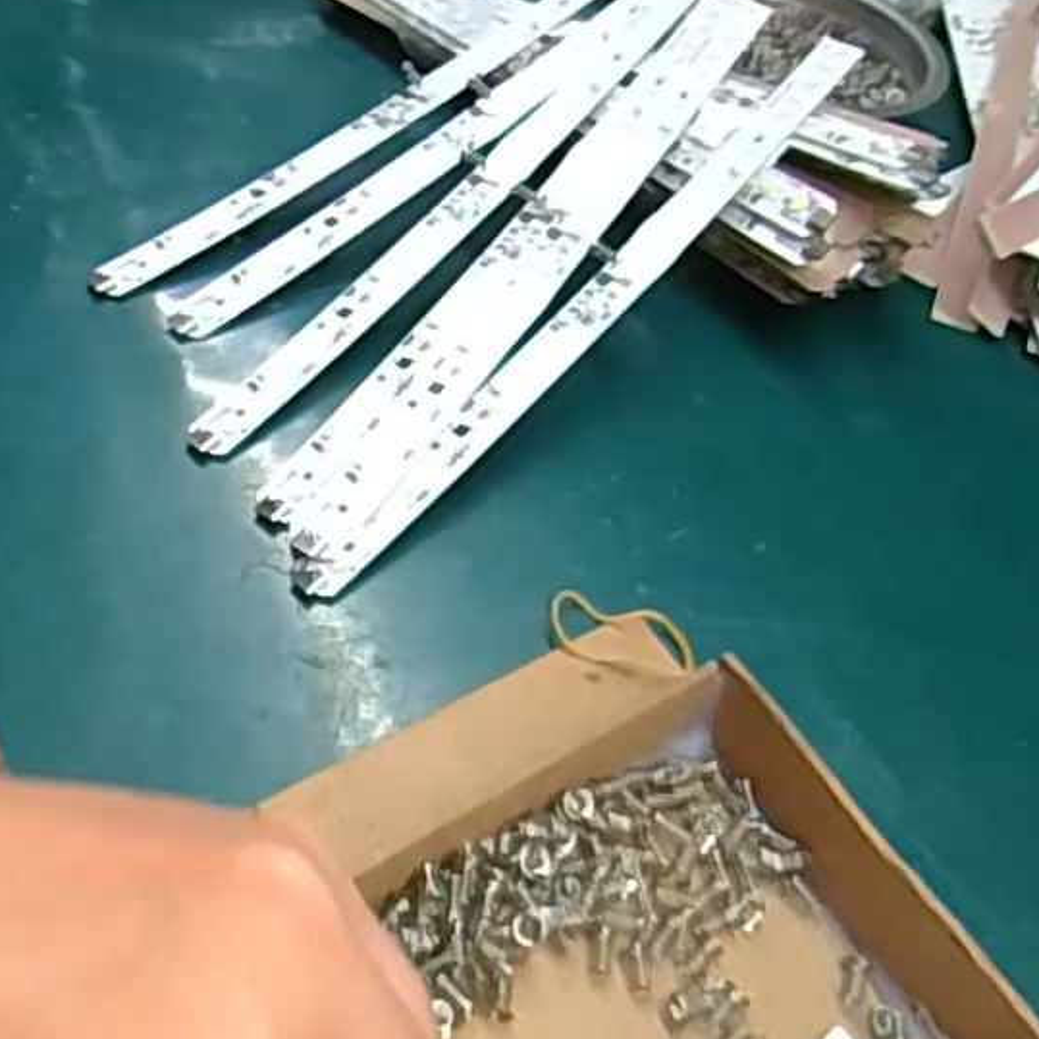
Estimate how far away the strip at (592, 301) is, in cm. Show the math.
Edges: (303, 594), (857, 50)
Actual size ≈ 25.8 cm
Size in the image = √((857 − 303)² + (594 − 50)²) = 776 px
Focal length ≈ 1110 px
Depth = focal length × actual size / size in the image = 1110 × 25.8 / 776 = 36.9 cm
